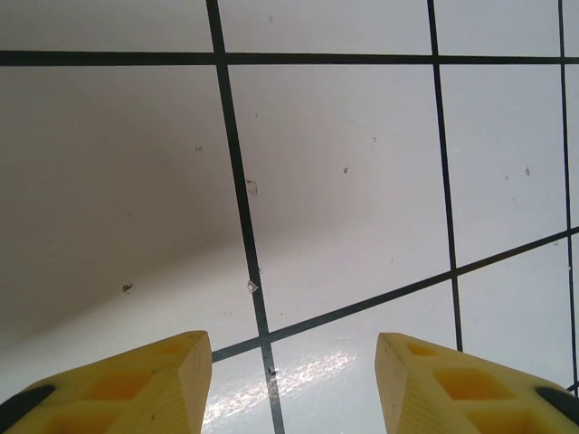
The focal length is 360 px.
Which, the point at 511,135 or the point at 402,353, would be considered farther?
the point at 511,135

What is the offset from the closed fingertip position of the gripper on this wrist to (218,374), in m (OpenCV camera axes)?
(-0.026, 0.021, 0.032)

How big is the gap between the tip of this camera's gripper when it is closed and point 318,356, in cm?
5.4

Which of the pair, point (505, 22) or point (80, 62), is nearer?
point (80, 62)

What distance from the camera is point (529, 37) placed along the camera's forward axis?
18.7 cm

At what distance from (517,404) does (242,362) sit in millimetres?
91

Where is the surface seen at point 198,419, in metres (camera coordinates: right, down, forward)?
(-0.021, 0.047, 0.084)

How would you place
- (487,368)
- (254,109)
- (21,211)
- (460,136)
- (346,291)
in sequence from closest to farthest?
(487,368)
(21,211)
(254,109)
(346,291)
(460,136)

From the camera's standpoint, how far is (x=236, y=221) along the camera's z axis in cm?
12.5

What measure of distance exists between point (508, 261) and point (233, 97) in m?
0.167

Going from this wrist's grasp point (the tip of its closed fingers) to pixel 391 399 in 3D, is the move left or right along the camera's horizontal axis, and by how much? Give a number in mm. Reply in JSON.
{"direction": "right", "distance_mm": 22}

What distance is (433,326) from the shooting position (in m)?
0.169

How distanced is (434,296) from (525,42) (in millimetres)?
141

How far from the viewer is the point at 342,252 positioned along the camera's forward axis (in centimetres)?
14.4

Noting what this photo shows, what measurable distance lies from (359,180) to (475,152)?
71 millimetres

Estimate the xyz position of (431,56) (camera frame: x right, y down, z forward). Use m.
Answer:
(0.065, -0.073, 0.159)

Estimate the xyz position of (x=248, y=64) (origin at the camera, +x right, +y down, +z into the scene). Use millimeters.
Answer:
(-14, -54, 123)

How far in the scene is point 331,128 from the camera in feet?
0.456

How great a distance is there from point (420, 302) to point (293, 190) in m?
0.083

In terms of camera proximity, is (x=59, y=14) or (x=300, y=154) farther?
(x=300, y=154)

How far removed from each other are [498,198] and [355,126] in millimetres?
95

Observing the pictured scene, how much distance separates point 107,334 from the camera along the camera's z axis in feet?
0.358

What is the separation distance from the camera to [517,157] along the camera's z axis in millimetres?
189

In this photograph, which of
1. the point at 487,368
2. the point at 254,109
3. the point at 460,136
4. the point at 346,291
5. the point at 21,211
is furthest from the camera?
the point at 460,136

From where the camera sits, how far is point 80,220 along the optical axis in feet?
0.343

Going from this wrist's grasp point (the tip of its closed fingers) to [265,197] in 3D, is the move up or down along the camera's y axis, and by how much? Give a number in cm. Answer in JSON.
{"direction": "up", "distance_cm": 4.2}

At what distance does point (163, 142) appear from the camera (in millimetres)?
113
